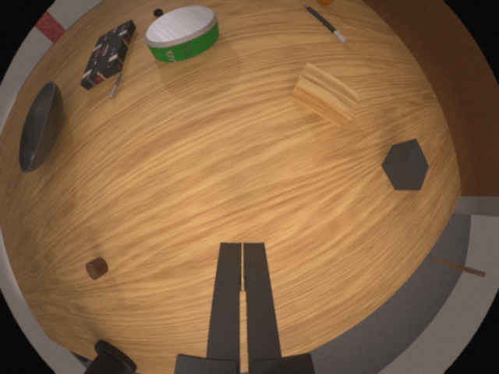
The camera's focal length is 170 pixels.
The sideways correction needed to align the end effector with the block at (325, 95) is 7.4 cm right.
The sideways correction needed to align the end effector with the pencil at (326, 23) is 12.7 cm right.
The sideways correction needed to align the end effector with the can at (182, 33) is 5.8 cm left.
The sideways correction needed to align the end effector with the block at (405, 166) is 16.6 cm right.
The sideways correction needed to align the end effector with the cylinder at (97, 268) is 15.9 cm left.
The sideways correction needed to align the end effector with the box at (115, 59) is 15.7 cm left.
